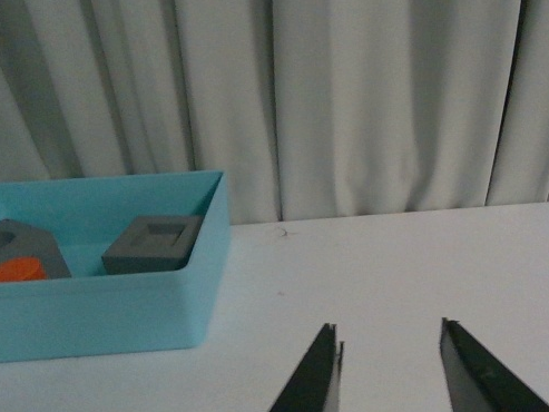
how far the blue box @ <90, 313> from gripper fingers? 40.6 cm
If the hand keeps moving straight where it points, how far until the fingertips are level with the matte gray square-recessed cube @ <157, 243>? 34.3 cm
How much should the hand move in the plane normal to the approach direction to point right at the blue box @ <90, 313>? left: 24.3 cm / down: 20.9 cm
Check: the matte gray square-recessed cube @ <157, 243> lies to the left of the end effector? yes
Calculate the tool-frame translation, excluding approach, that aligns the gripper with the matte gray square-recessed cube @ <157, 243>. left: 20.6 cm / down: 18.7 cm
